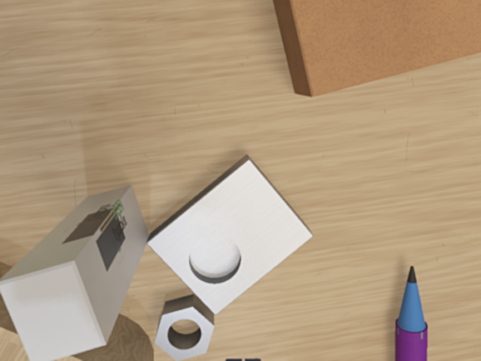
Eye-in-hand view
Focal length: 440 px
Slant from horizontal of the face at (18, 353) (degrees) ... 0
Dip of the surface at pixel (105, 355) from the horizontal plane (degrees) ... 90
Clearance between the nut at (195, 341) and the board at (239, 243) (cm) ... 0.4
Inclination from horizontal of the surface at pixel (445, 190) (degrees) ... 0
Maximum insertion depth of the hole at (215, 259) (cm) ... 0.7
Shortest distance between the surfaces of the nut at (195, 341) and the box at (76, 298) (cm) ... 3.5
